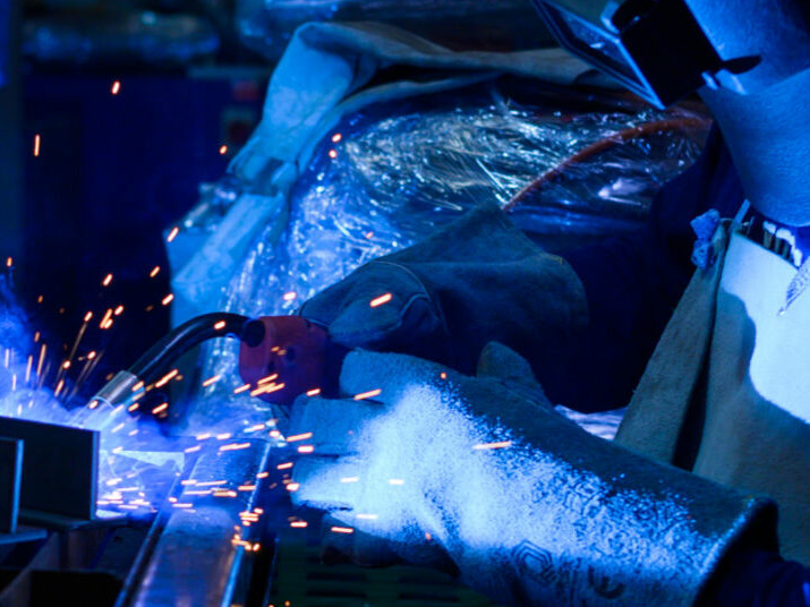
The actual distance between the leather welding glove at <518, 504> and the welding torch at <259, 359> is close to 0.41 meters.
The distance from the camera to the point at <486, 536> is 1.62 meters.
The leather welding glove at <518, 504> sits 1.59 meters from the camera.
The real-world distance between the point at <685, 383> and the point at <486, 536> is approximately 0.30 meters.
